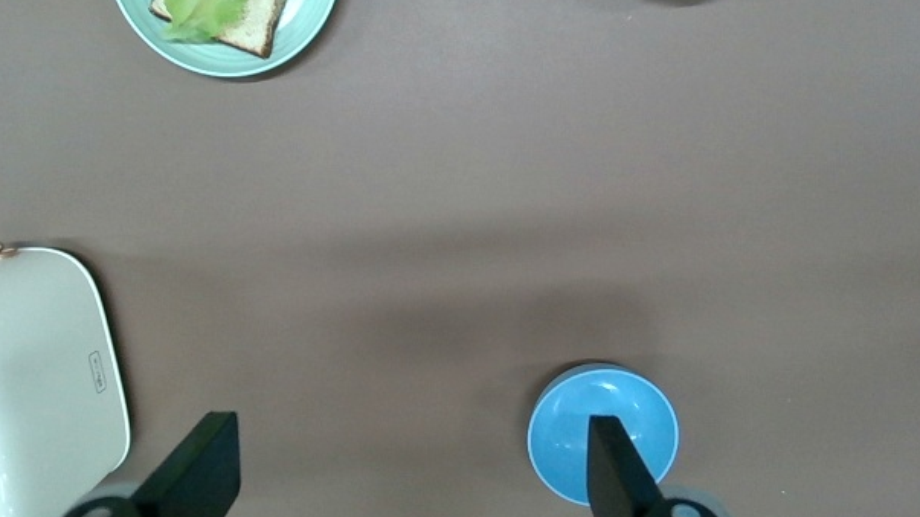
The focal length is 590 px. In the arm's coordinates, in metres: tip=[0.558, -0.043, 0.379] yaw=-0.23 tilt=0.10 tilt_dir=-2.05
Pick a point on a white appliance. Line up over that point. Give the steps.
White appliance: at (43, 404)
Spot straight below the gripper: (452, 197)
Error right in the picture ~ -0.320 m
Error up in the picture ~ -0.142 m
Picture right, in the arm's axes = (cos(yaw), sin(yaw)) = (cos(-0.23), sin(-0.23)) = (0.974, -0.228)
Picture up, in the arm's axes = (-sin(yaw), cos(yaw)) = (0.228, 0.974)
Move = error right * picture right + error up * picture up = -0.320 * (0.974, -0.228) + (-0.142) * (0.228, 0.974) = (-0.344, -0.065) m
Target = tip + move = (0.558, -0.043) + (-0.344, -0.065) = (0.214, -0.108) m
Length of the move = sqrt((-0.344)**2 + (-0.065)**2) = 0.350 m
Lined up already (within 0.02 m)? 0.350 >= 0.02, so no
